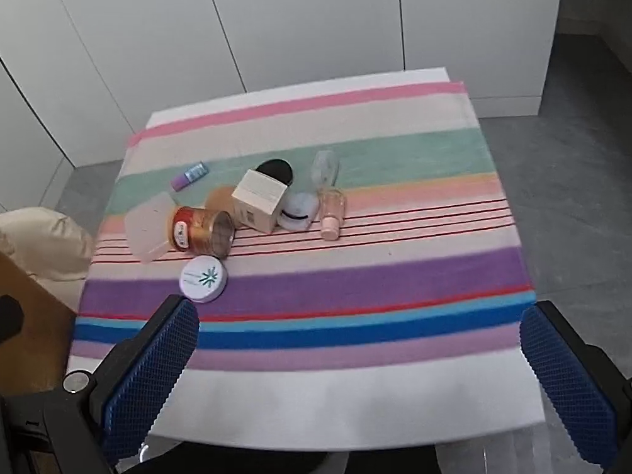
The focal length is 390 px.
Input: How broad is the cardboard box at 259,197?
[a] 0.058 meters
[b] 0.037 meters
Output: a
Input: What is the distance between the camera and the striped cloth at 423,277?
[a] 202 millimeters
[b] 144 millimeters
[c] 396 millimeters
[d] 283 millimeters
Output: c
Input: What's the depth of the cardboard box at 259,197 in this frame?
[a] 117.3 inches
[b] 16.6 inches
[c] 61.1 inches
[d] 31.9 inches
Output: b
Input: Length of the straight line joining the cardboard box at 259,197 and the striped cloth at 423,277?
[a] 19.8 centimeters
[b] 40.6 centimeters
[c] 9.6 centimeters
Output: a
